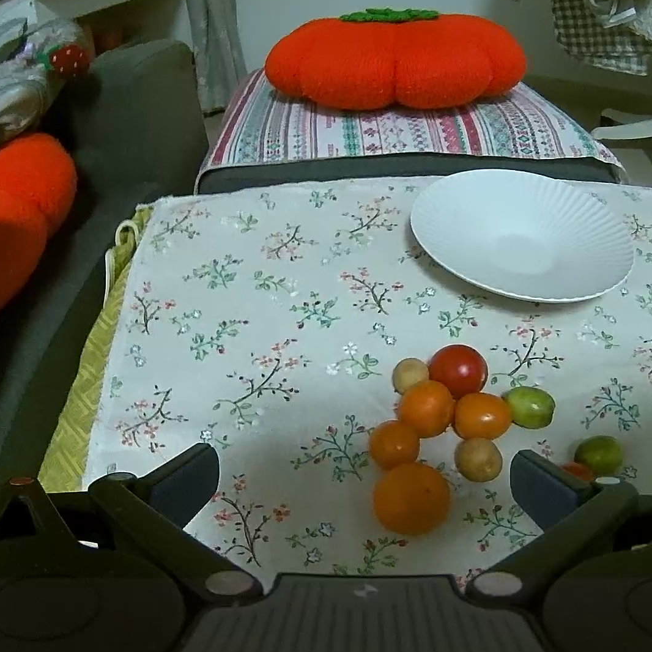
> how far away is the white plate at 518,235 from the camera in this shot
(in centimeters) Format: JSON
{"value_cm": 43.1}
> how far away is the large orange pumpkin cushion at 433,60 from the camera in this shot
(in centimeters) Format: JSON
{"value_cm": 45.1}
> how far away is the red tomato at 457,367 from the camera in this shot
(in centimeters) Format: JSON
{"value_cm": 29.6}
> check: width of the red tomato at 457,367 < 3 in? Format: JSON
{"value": true}
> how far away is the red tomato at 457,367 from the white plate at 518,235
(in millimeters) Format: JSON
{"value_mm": 207}
